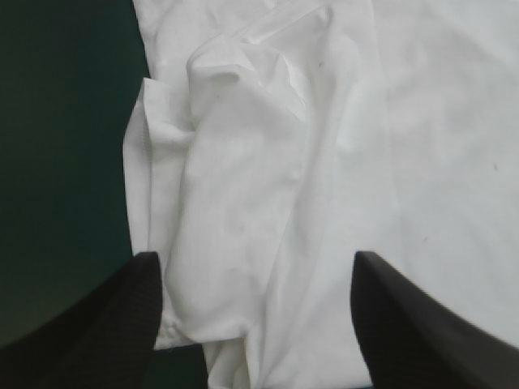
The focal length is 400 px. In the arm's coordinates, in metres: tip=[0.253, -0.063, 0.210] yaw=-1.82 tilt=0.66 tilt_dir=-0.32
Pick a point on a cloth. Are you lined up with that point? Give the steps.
Cloth: pixel (305, 133)
Going straight down, the gripper lands at: (249, 287)
Gap right in the image ≈ 0.038 m
Gap up in the image ≈ 0.095 m
Image right, in the arm's axes = (cos(yaw), sin(yaw)) = (cos(-1.82), sin(-1.82)) = (-0.247, -0.969)
Image up, in the arm's axes = (-sin(yaw), cos(yaw)) = (0.969, -0.247)
Move = gap right · image right + gap up · image up = 0.038 · (-0.247, -0.969) + 0.095 · (0.969, -0.247) = (0.083, -0.060) m
Goal = tip + move = (0.253, -0.063) + (0.083, -0.060) = (0.336, -0.123) m
Length of the move = √(0.083² + (-0.060)²) = 0.102 m
Lined up (within 0.02 m)? 0.102 ≥ 0.02, so no
